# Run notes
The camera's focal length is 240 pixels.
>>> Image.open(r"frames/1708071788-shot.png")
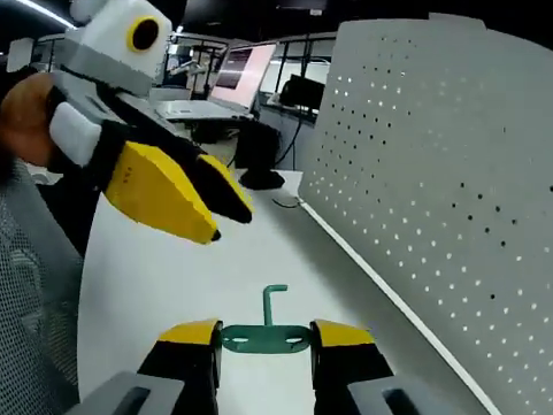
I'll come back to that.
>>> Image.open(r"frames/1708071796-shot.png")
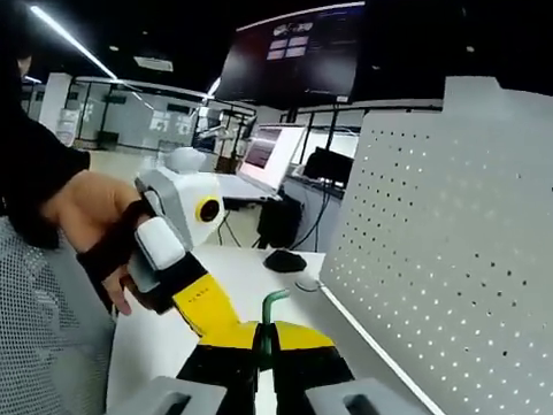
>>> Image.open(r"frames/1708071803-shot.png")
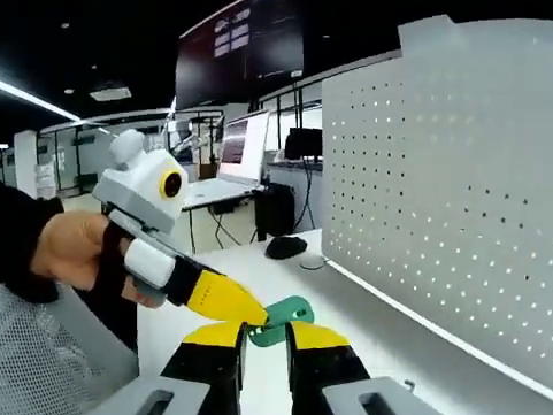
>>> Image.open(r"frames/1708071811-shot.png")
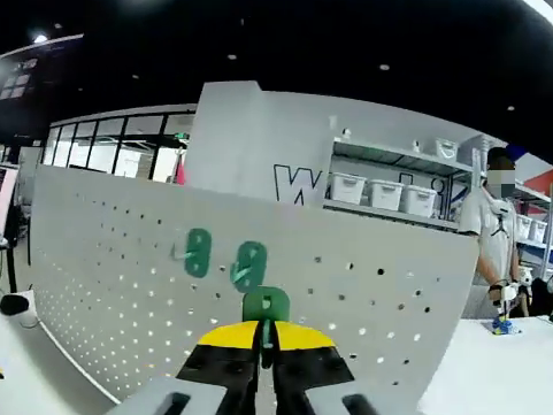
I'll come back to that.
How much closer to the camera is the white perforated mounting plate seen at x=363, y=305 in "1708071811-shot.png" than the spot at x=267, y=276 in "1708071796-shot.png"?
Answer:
12.7 in
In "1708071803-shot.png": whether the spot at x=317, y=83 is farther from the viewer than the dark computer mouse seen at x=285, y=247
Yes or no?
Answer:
yes
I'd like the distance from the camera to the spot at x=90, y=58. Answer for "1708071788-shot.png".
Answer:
about 3.5 in
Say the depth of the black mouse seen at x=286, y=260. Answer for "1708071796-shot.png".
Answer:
about 22.1 in
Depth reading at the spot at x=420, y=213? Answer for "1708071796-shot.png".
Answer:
about 12.0 in
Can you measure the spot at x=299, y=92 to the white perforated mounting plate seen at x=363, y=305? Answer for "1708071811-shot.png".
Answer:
about 118.5 in
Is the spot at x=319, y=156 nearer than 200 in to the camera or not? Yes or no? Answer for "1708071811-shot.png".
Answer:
yes
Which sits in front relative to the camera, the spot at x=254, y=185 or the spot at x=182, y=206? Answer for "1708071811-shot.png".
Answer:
the spot at x=182, y=206
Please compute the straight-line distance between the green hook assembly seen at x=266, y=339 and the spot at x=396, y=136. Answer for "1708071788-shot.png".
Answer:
about 11.6 in
